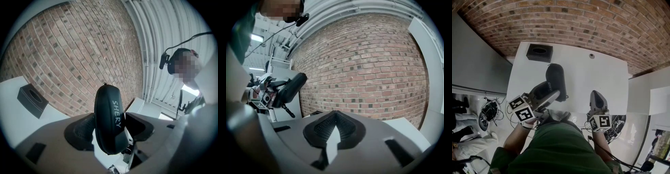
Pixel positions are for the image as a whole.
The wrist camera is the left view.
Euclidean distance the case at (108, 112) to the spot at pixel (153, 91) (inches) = 80.1
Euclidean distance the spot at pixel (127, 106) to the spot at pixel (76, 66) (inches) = 55.6
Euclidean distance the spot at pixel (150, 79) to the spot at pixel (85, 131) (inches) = 68.8
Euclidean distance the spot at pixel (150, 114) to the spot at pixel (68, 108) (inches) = 109.1
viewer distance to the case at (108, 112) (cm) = 9.6
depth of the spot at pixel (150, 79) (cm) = 125.5
